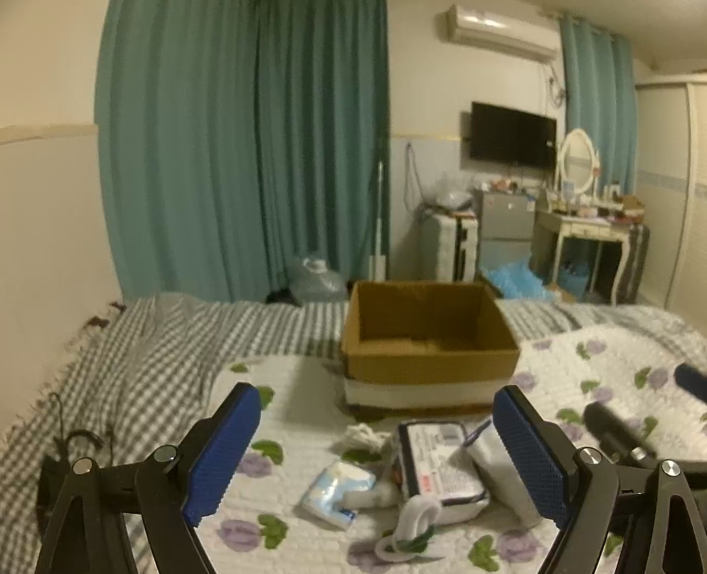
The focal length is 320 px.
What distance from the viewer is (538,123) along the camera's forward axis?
1.85 metres

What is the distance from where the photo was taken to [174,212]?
1.07 m

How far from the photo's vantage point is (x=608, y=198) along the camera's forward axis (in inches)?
75.81

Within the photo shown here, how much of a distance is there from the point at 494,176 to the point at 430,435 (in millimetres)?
2190

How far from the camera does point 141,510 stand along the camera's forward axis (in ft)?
0.17

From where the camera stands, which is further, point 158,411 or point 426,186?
point 426,186

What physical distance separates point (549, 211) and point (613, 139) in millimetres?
1025

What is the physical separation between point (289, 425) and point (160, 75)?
1.20 metres

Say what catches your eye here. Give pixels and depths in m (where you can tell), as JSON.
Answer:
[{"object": "black cable", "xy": [86, 434]}, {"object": "small blue-white tissue pack", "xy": [338, 488], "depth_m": 0.283}, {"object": "open empty cardboard box", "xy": [429, 347]}, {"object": "white sock", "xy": [500, 473], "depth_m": 0.255}, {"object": "checked sheet", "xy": [130, 368]}, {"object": "wrapped wipes pack", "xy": [437, 465], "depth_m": 0.280}]

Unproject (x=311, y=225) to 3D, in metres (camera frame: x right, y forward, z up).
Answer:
(-0.303, 2.298, 0.443)

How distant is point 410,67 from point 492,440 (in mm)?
2305

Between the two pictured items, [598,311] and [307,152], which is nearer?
[598,311]

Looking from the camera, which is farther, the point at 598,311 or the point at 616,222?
the point at 616,222

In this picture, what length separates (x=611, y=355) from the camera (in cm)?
43.6

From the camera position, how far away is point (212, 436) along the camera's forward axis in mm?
83

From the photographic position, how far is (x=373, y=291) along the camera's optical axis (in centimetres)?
51.4

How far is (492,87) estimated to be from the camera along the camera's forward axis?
6.012ft

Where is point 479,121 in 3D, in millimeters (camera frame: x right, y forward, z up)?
(844, 1886, 1149)
